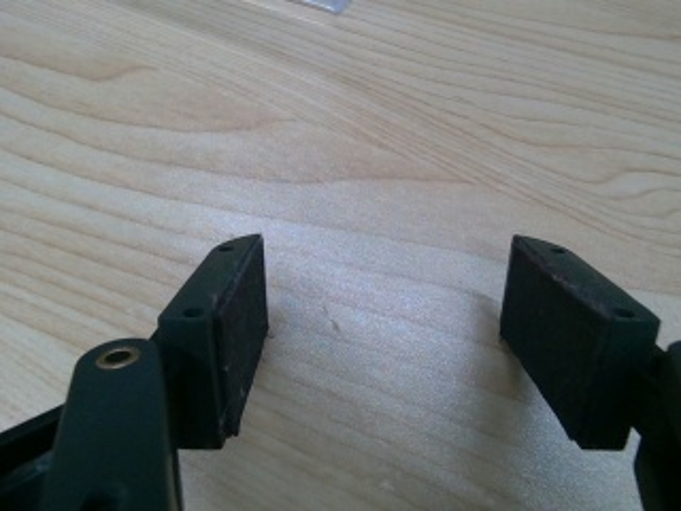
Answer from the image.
**i need the depth for the spot at pixel [545, 477]
Answer in m.**
about 0.091 m

**i need the depth for the spot at pixel [69, 147]
Answer in m.**
about 0.133 m

**i need the depth for the spot at pixel [96, 52]
Answer in m.**
about 0.153 m

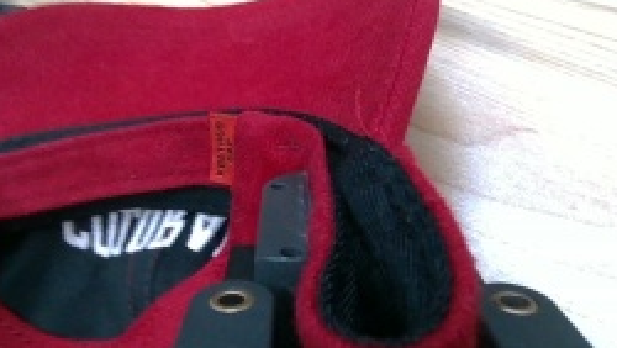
**i need the depth for the spot at pixel [556, 171]
Answer in m.**
about 0.143 m

**i need the depth for the spot at pixel [159, 324]
Answer in m.**
about 0.134 m

**i need the depth for the spot at pixel [129, 139]
Answer in m.**
about 0.149 m

